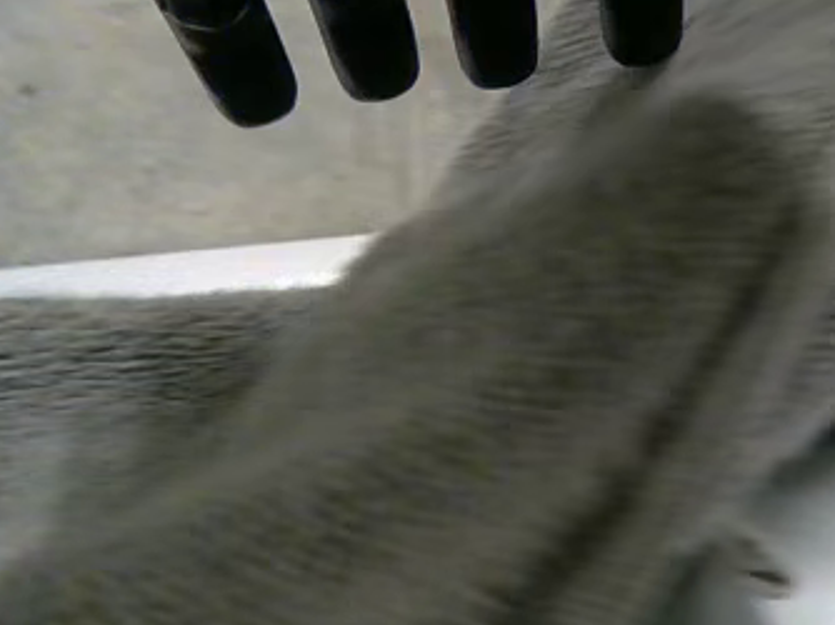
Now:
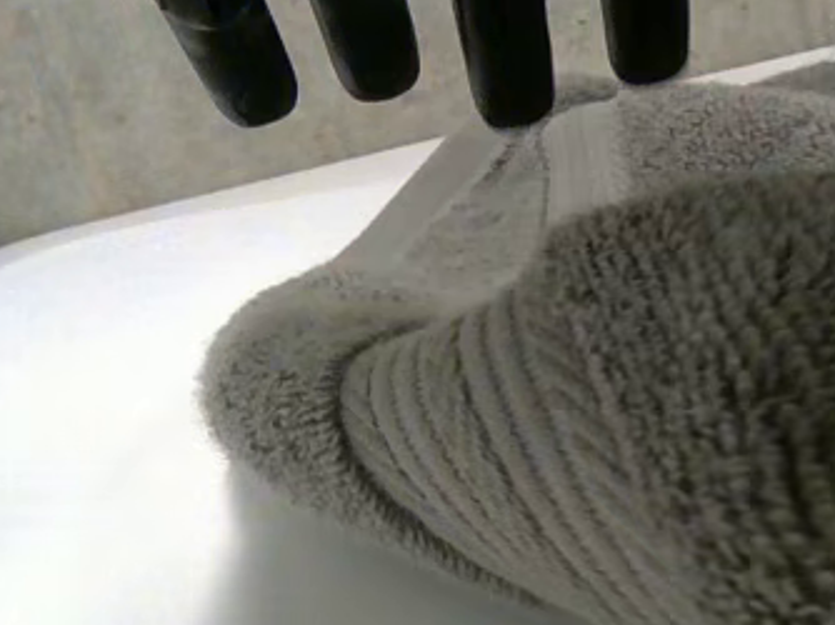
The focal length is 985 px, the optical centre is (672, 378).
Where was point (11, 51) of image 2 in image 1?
out of view
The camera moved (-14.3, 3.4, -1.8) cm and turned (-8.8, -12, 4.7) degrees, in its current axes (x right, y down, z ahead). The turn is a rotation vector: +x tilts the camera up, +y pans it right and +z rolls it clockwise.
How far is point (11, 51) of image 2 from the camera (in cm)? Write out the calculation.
In image 1: out of view, so can't triangulate
Depth by eye ≈ 57.9 cm
